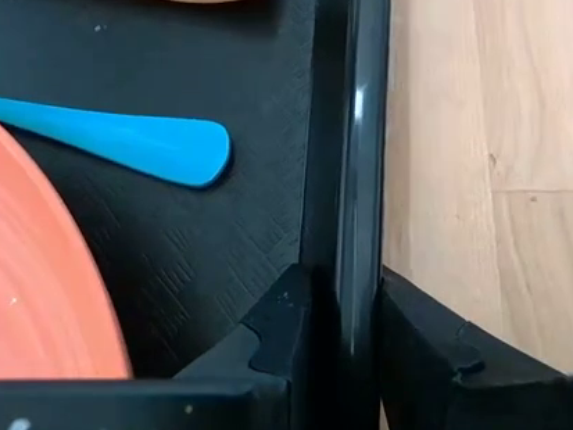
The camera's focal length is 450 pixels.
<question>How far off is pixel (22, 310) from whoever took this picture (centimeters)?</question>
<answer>approx. 11.6 centimetres</answer>
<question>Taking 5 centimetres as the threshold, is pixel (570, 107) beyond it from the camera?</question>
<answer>yep</answer>
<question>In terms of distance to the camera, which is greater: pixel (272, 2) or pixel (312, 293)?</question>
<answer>pixel (272, 2)</answer>
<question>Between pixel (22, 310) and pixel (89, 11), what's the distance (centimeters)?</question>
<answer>approx. 9.6 centimetres</answer>
